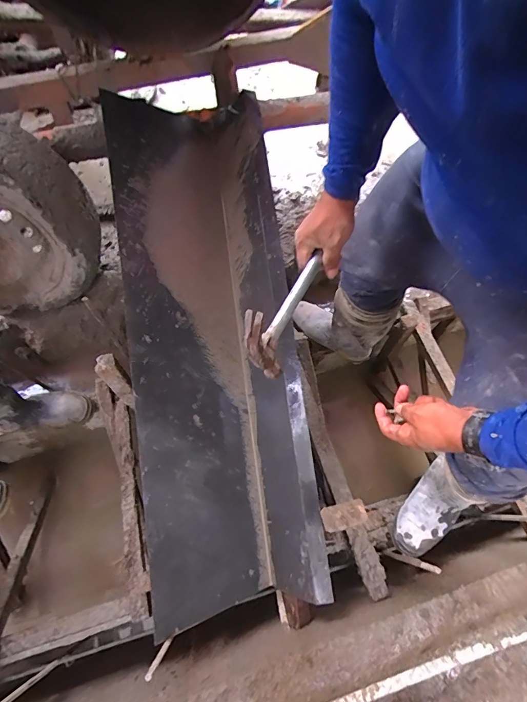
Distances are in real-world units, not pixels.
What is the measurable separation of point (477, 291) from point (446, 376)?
0.671 meters

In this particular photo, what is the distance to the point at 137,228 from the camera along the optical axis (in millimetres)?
850

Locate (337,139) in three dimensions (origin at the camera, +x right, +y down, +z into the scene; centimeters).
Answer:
(9.9, -28.2, 49.6)

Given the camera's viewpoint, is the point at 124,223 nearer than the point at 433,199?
No

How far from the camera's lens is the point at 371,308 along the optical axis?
2.872ft

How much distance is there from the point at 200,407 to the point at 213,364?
0.111m

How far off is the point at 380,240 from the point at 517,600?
836 millimetres

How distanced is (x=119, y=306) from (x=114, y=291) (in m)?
0.052

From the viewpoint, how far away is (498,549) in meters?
0.977

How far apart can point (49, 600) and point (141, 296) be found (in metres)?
1.091

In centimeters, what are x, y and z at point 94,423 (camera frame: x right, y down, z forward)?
(-58.0, 24.8, 127.4)

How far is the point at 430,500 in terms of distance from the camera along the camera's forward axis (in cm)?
95.3

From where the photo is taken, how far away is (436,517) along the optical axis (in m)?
0.935

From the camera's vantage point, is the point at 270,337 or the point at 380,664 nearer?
the point at 270,337

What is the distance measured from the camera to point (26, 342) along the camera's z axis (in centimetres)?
112.2

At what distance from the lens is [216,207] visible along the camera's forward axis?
1.019 m

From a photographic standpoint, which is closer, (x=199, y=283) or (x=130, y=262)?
(x=130, y=262)

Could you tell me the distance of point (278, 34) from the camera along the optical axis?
106.8cm

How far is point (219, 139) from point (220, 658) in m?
1.285

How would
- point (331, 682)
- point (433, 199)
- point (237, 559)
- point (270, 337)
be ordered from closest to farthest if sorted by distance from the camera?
point (433, 199)
point (270, 337)
point (331, 682)
point (237, 559)

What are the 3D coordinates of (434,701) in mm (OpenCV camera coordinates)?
(338, 695, 736)

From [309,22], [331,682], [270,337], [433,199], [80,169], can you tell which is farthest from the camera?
[80,169]

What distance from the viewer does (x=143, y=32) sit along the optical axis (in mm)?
966
